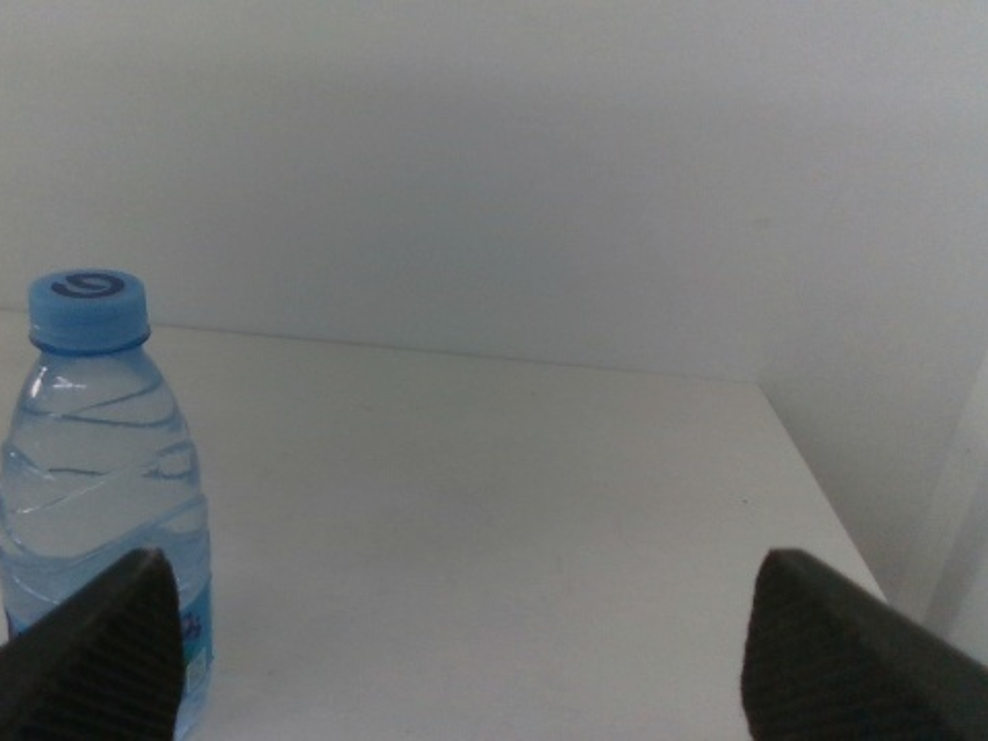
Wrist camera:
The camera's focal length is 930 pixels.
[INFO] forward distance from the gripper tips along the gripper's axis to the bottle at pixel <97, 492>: 5.6 in
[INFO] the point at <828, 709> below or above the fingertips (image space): Below
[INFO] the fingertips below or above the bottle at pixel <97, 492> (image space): Below
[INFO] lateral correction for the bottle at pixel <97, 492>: Left
